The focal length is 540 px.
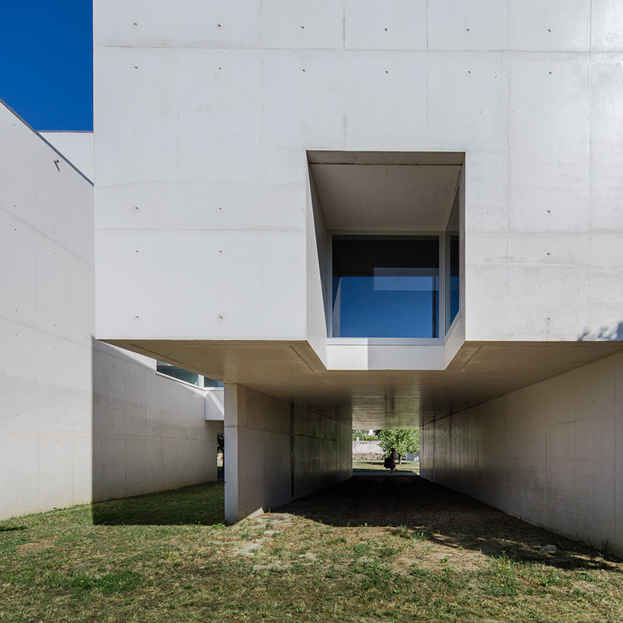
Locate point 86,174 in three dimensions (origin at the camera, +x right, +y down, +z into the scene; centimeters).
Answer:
(-768, -469, 1838)

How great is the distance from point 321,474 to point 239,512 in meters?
9.45

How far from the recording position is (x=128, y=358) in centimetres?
1745

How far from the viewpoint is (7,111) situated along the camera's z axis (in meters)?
11.7

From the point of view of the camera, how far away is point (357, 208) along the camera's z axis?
30.9 feet

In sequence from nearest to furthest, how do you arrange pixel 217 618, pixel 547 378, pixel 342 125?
pixel 217 618 → pixel 342 125 → pixel 547 378

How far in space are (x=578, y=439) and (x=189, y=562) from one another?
672cm

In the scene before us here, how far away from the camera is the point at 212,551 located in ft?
27.4

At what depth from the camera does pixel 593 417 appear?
28.9ft

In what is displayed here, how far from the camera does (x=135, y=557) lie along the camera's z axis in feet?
26.1

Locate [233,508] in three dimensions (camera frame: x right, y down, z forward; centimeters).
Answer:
(-159, 401, 1095)

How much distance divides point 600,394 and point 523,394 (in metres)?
3.81

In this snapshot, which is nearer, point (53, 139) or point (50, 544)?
point (50, 544)

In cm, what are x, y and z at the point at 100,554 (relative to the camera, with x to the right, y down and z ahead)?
(-321, 370, 819)

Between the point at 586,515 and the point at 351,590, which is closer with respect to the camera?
the point at 351,590

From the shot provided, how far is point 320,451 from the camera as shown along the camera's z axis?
66.1 ft

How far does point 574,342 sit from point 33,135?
12.5m

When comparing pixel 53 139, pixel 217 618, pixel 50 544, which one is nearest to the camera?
pixel 217 618

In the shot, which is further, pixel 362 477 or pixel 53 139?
pixel 362 477

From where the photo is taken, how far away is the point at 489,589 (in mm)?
6355

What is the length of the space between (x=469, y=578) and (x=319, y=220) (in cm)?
585

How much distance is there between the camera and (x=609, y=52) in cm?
766

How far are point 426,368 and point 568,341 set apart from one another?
278 centimetres
